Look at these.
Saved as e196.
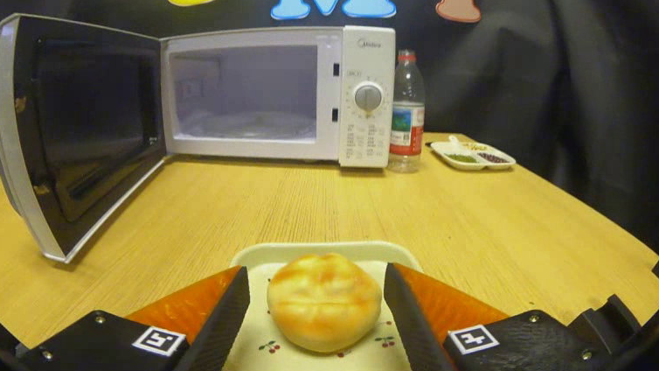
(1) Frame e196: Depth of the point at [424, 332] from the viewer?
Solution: roughly 3.4 in
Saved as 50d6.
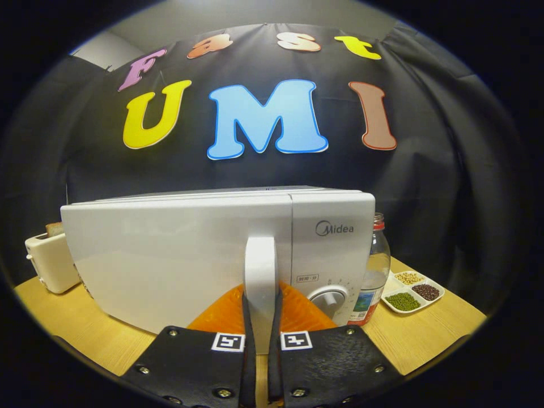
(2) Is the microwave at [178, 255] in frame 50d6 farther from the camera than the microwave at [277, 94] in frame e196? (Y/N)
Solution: N
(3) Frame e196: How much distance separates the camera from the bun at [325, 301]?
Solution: roughly 5.5 in
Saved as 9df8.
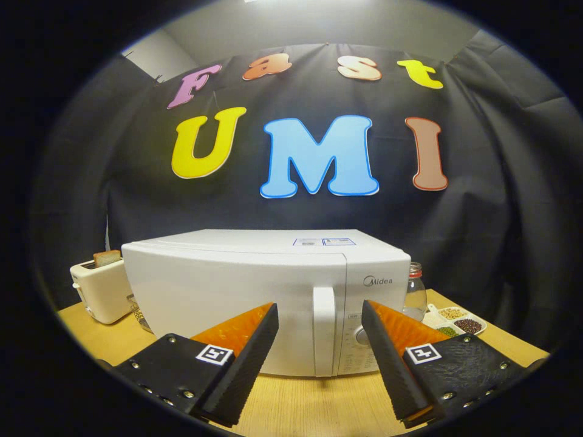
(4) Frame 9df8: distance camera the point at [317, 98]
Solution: roughly 22.3 in
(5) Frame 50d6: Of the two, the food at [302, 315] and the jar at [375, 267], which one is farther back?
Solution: the jar
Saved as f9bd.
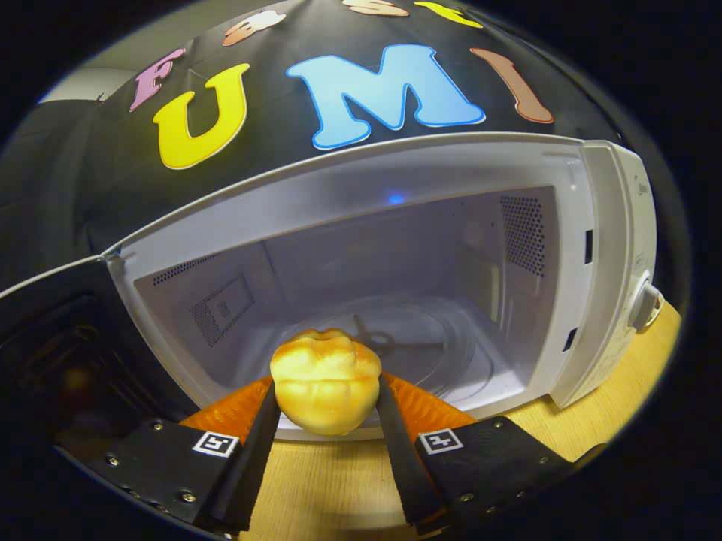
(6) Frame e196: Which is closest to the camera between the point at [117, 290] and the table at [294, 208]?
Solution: the point at [117, 290]
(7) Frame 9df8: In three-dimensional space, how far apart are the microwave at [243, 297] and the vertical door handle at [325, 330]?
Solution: roughly 3.7 in
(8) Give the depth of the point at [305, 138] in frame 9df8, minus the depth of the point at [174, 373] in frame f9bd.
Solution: 16.9 in
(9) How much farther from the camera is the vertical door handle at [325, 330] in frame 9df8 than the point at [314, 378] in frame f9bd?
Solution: 2.2 in
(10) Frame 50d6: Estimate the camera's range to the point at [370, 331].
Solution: roughly 7.6 in
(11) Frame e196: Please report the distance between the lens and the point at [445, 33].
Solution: roughly 24.8 in
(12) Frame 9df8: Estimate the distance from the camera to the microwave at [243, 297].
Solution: roughly 7.7 in
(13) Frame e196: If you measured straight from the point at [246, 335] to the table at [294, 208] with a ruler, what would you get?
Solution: roughly 7.5 in
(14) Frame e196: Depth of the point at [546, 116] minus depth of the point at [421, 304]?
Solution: roughly 20.8 in
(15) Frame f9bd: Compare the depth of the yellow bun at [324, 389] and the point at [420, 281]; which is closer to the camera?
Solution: the yellow bun at [324, 389]
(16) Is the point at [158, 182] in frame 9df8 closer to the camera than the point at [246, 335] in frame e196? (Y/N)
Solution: N
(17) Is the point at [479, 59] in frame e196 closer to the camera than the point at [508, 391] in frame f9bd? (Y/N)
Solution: N
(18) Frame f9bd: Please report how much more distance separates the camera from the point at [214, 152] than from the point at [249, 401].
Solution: roughly 11.7 in
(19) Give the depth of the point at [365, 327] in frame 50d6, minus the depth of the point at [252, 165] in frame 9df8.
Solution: -15.0 in
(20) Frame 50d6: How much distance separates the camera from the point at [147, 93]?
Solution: roughly 19.2 in
